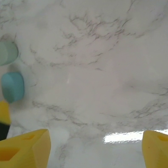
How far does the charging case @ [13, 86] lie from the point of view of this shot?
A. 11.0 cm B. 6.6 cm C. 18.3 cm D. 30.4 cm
D
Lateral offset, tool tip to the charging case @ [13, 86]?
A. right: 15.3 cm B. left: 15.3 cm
B
